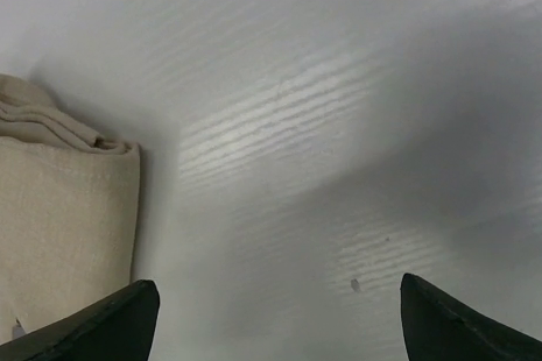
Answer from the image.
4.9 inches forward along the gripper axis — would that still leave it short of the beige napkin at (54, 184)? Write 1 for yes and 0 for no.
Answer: 0
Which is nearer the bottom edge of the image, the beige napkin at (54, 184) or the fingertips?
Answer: the fingertips
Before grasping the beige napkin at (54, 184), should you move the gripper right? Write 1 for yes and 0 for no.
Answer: 0
